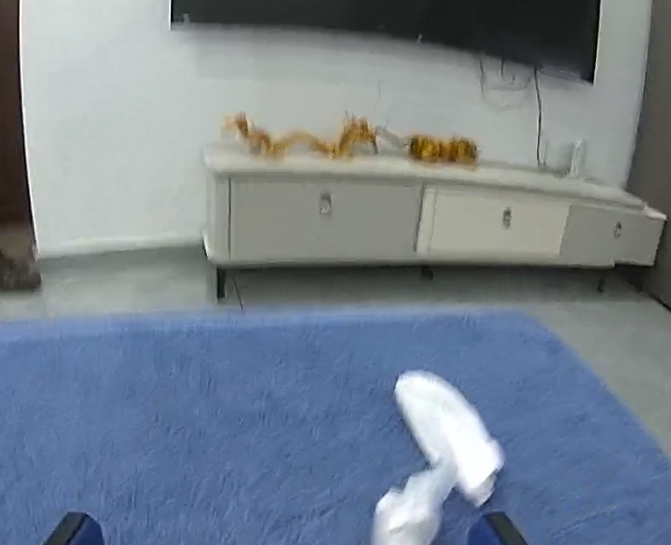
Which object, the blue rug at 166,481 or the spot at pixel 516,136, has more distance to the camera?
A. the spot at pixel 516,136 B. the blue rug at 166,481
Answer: A.
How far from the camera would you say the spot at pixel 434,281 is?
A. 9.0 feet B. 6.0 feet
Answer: B.
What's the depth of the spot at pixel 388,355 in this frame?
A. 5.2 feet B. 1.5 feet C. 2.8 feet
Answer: B.
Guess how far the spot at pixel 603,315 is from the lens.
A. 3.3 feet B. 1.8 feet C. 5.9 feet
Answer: C.
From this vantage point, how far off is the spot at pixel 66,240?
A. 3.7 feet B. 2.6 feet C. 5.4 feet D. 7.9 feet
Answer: C.
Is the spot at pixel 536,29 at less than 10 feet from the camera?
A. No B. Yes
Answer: B.
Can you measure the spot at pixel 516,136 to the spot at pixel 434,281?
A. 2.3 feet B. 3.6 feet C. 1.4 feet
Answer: A.
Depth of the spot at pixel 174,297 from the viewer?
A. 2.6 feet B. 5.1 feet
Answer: B.
